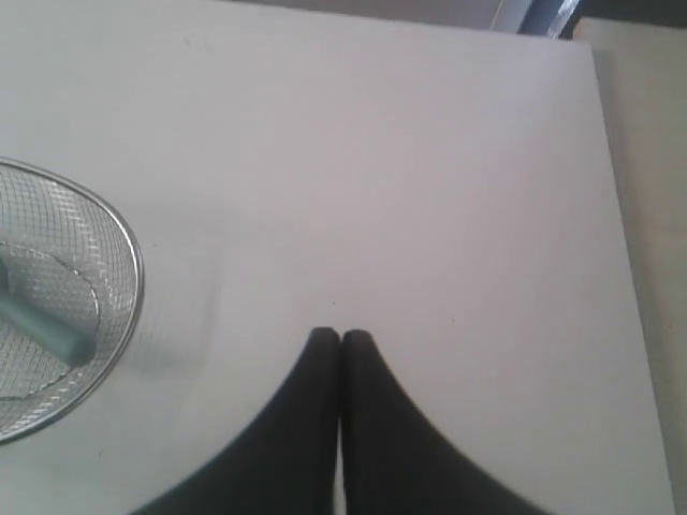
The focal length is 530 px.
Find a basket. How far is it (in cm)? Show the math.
Location: (132, 252)
Endpoints: (71, 181), (71, 409)
Span in pixels = 409 - 181 = 228 px
Real span ≈ 17.8 cm
Depth = focal length · real span / span in pixels = 530 · 17.8 / 228 = 41.4 cm
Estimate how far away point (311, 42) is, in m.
0.604
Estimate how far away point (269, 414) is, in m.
0.083
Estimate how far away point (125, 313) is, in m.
0.420
